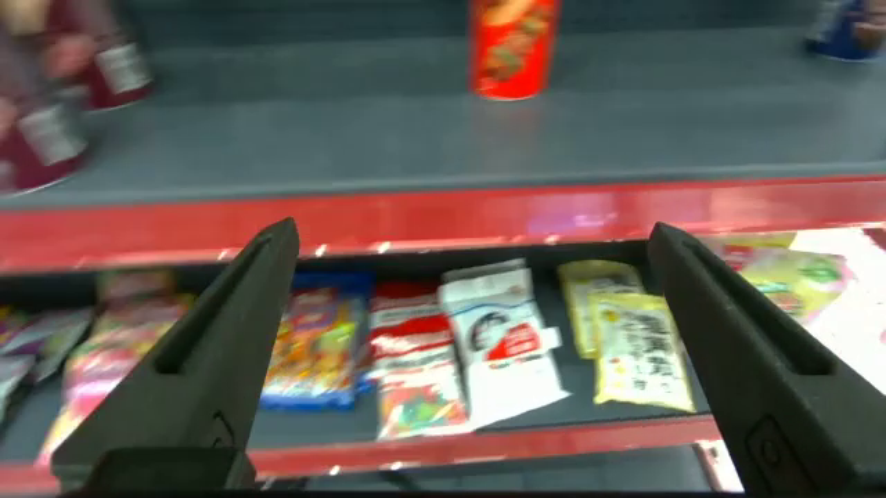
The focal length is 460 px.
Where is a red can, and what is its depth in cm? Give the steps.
Pixel: (515, 47)
Edge pixels: (474, 49), (550, 49)
Size in the image = 550 − 474 = 76 px
Physical size ≈ 6.6 cm
Distance = focal length × physical size ÷ size in the image = 460 × 6.6 ÷ 76 = 39.9 cm
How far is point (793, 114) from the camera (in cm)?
38.3
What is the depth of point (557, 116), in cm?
38.4
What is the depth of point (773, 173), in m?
0.320
